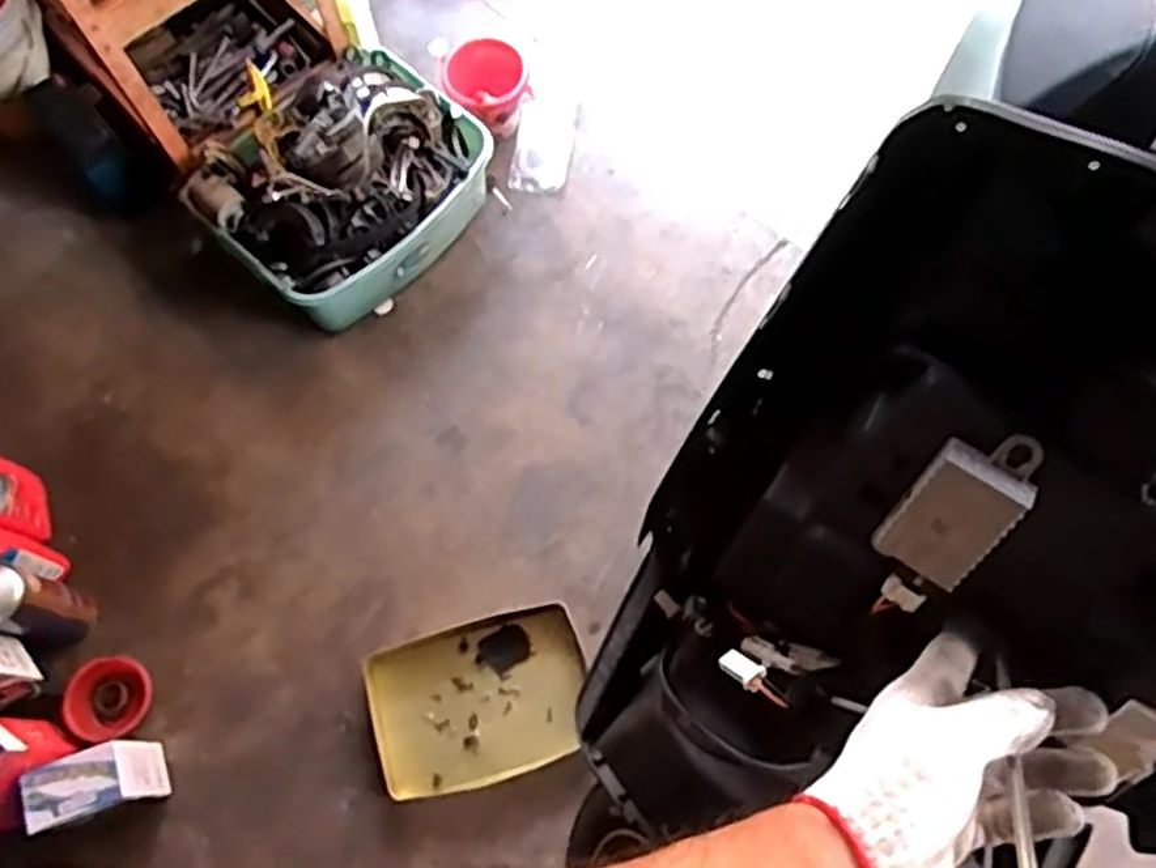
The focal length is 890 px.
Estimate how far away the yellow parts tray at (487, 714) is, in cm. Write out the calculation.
Edges: (372, 730), (585, 676)
Real span ≈ 32.0 cm
Span in the image = √((585 - 372)² + (730 - 676)²) = 220 px
Distance = focal length × real span / span in the image = 890 × 32.0 / 220 = 129.5 cm
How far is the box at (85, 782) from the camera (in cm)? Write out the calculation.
Edges: (20, 802), (166, 760)
Real span ≈ 20.4 cm
Span in the image = √((166 - 20)² + (802 - 760)²) = 152 px
Distance = focal length × real span / span in the image = 890 × 20.4 / 152 = 119.4 cm
